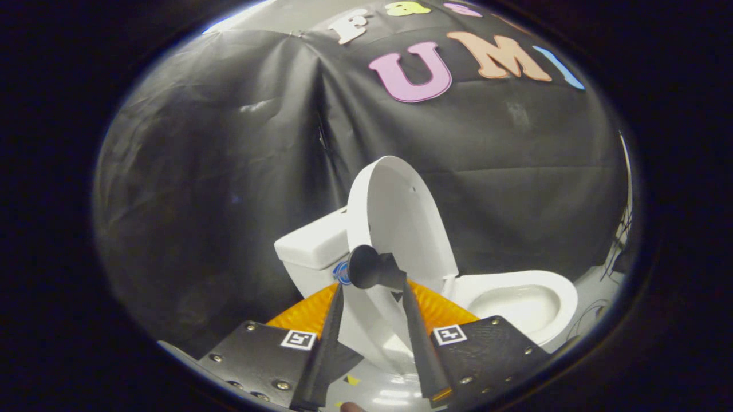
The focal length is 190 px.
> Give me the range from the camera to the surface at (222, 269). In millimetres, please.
~395mm
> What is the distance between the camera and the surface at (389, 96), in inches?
~23.8in
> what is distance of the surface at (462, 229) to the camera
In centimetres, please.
~66.2cm
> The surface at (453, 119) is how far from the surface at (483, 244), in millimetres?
~544mm
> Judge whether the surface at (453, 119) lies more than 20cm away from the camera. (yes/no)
yes
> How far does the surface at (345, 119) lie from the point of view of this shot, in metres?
~0.642m
